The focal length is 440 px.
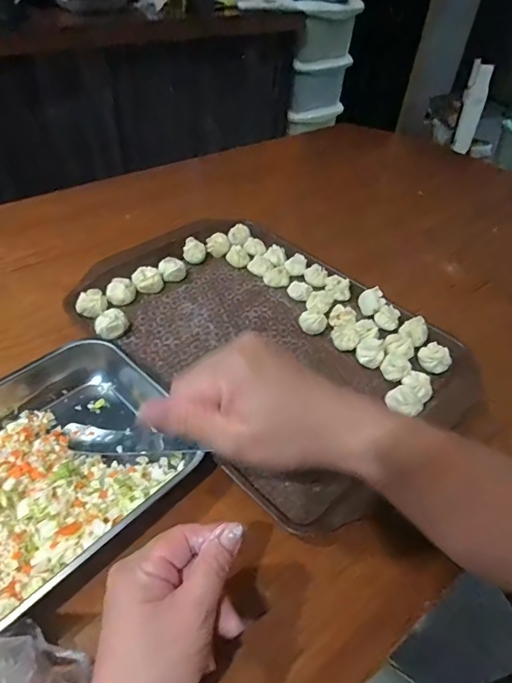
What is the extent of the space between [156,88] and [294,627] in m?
1.699

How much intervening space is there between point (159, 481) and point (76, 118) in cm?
144.8

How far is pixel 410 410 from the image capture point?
421 millimetres

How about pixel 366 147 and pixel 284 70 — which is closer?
pixel 366 147

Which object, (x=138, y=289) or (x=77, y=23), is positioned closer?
(x=138, y=289)

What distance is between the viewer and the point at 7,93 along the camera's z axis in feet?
4.156

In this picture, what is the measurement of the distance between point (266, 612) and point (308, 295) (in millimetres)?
342

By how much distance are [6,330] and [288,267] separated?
13.62 inches

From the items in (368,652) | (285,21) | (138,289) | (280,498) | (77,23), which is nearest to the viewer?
(368,652)

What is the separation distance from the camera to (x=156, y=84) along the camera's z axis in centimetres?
154.9

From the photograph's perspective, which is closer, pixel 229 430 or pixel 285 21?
pixel 229 430

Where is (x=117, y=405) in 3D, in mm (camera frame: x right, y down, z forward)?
(-134, 62, 428)

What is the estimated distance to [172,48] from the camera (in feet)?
4.935

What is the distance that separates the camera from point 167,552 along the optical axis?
0.848 feet

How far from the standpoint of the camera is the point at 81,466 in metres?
0.368

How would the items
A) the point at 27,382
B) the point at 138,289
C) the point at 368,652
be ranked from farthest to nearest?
the point at 138,289 > the point at 27,382 > the point at 368,652

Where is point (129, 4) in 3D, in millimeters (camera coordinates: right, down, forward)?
(-385, -1024, 1345)

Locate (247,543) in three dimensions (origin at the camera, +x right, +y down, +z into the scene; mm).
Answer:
(-7, 157, 344)

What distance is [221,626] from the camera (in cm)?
25.4

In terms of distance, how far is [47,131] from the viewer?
4.530 ft

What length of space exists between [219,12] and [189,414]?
171.1 cm

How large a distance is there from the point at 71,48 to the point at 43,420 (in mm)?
1363

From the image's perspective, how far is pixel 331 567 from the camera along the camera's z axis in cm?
32.9
